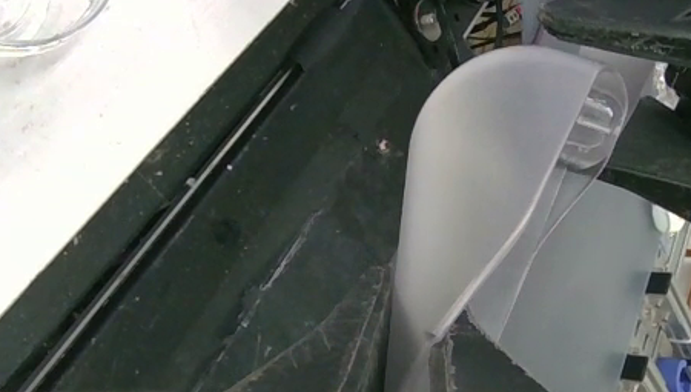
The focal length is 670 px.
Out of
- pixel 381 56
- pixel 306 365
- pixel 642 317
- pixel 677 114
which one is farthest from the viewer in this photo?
pixel 642 317

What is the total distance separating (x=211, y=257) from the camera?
366 mm

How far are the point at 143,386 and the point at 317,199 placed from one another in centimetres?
14.4

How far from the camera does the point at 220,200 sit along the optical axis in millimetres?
372

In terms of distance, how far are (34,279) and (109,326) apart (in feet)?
0.134

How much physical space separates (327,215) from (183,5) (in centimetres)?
14.5

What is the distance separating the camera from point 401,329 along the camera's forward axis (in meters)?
0.115

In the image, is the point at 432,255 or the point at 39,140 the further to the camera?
the point at 39,140

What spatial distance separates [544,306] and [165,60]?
0.407 meters

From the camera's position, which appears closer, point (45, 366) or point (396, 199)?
point (45, 366)

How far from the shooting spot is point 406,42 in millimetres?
478

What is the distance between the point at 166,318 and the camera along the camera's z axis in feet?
1.142

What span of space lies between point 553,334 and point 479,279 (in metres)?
0.534

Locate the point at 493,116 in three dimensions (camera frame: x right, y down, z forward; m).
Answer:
(0.029, -0.015, 0.126)

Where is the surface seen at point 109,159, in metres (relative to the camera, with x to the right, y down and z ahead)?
(-0.110, -0.017, 0.332)

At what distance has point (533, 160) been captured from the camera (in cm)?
12.3

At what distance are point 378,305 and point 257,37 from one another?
0.305m

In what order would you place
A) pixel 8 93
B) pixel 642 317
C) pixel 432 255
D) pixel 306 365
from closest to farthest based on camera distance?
1. pixel 306 365
2. pixel 432 255
3. pixel 8 93
4. pixel 642 317

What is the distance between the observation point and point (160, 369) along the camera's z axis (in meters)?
0.344

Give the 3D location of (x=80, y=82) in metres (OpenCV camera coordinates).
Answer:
(-0.120, -0.052, 0.324)

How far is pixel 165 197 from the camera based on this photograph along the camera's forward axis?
0.352 m

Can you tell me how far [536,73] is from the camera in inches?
5.00

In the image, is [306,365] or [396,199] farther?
[396,199]
